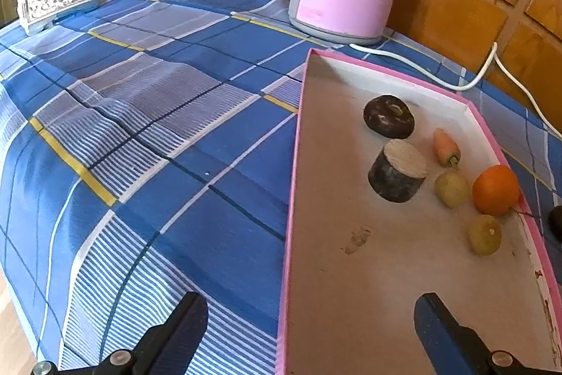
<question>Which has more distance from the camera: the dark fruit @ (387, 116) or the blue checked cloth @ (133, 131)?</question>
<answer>The dark fruit lies farther out.</answer>
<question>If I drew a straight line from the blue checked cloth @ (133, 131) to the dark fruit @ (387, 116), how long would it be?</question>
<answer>roughly 19 centimeters</answer>
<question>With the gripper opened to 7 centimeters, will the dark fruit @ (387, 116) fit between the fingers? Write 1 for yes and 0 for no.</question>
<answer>1</answer>
